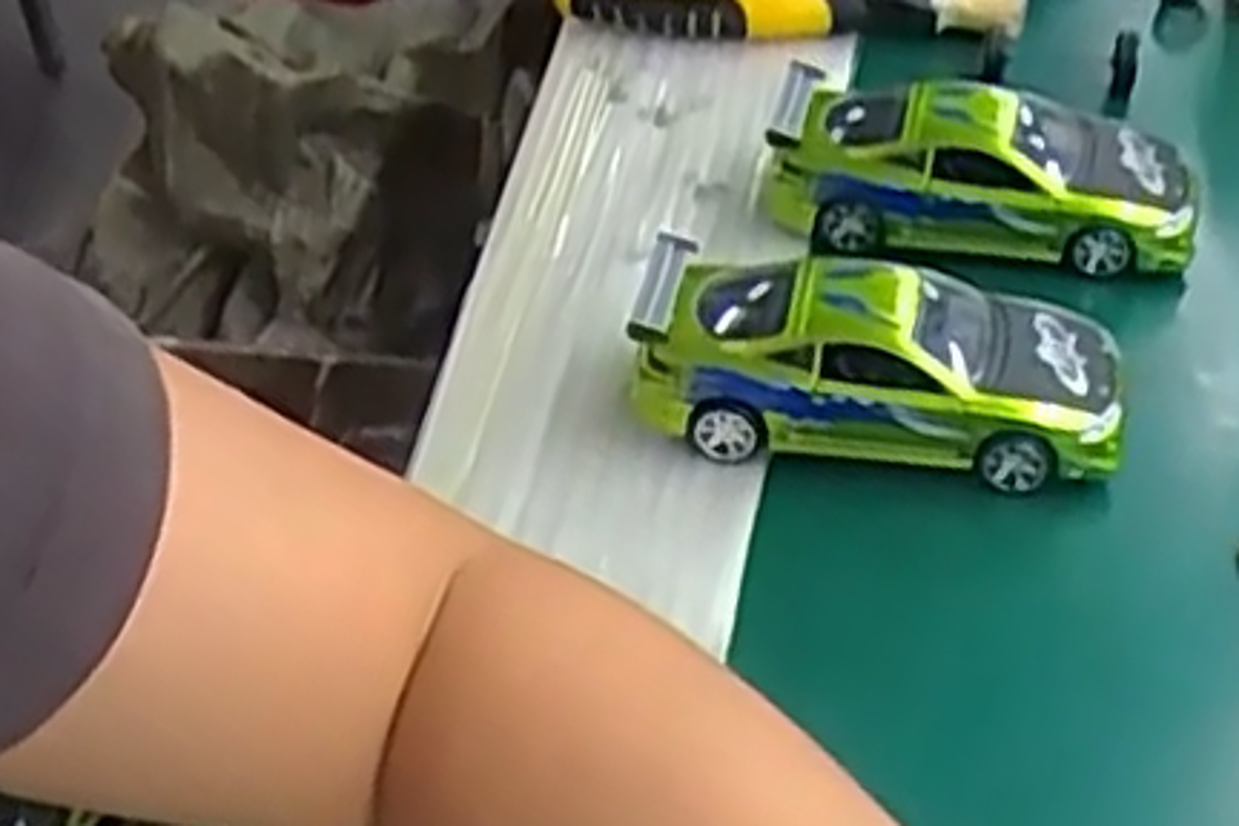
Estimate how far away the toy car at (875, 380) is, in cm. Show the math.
Edges: (629, 339), (1124, 405)
Actual size ≈ 13.6 cm
Size in pixels = √((1124 − 629)² + (405 − 339)²) = 499 px
Focal length ≈ 1730 px
Distance = focal length × actual size / size in pixels = 1730 × 13.6 / 499 = 47.2 cm
